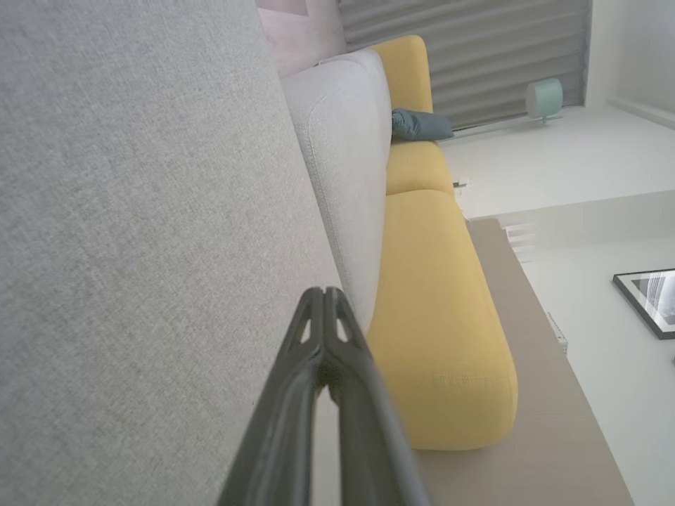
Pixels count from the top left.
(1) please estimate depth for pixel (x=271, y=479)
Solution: 5.3 cm.
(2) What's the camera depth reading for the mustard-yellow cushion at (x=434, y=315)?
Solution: 93.0 cm.
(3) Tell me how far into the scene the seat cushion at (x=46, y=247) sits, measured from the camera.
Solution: 11.4 cm.
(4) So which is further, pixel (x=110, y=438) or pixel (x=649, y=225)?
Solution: Pixel (x=649, y=225).
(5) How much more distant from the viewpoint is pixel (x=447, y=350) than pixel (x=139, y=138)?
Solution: 66.2 cm.
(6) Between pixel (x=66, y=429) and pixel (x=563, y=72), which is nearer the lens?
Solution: Pixel (x=66, y=429).
